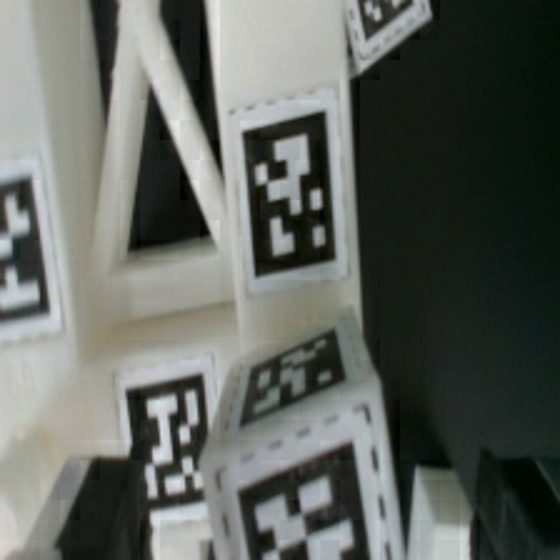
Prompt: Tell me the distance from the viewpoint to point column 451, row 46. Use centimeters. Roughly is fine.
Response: about 18cm

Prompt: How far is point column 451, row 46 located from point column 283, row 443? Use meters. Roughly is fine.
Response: about 0.16m

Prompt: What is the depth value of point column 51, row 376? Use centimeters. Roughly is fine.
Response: about 10cm

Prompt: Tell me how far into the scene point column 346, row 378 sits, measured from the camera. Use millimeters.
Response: about 67mm

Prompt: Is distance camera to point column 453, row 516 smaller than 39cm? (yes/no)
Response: yes

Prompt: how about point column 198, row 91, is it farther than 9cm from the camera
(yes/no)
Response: yes

